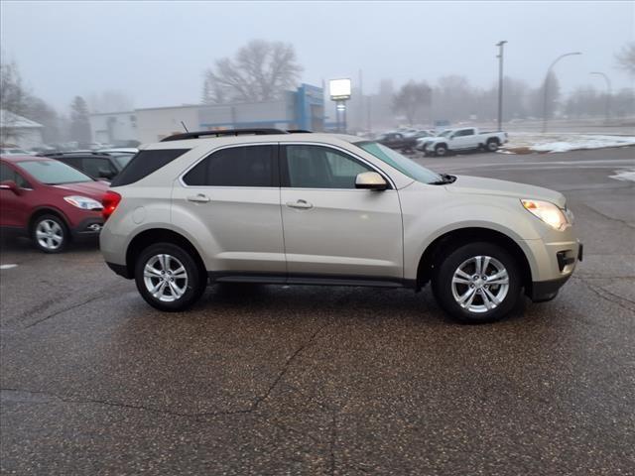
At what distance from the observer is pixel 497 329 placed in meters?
4.33

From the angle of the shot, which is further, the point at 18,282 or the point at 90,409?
the point at 18,282

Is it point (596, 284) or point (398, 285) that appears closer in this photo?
point (398, 285)

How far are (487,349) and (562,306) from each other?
132cm

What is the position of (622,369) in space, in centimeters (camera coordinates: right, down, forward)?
(209, 90, 354)

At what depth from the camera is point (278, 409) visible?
326cm

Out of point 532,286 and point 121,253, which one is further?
point 121,253

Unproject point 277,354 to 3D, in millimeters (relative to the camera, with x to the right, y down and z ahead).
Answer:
(-319, 925, 4098)

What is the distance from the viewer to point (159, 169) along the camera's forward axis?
5.13 m

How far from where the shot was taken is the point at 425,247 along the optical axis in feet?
14.4

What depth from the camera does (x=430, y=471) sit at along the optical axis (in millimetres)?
2582

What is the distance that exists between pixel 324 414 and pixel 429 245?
5.98ft

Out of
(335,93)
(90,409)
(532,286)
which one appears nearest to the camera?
(90,409)

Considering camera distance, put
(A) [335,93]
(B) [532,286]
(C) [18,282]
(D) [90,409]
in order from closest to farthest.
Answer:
(D) [90,409] < (B) [532,286] < (C) [18,282] < (A) [335,93]

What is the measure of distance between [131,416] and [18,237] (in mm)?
7730

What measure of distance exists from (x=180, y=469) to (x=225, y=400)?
2.40ft

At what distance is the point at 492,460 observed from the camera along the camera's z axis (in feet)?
8.67

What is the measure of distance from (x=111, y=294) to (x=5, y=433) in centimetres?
293

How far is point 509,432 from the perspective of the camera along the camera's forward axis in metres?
2.88

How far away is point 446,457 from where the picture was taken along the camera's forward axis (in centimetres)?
269

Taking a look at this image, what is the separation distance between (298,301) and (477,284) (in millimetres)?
1888

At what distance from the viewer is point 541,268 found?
420 centimetres

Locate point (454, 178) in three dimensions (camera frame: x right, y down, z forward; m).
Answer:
(1.37, -0.60, 5.15)
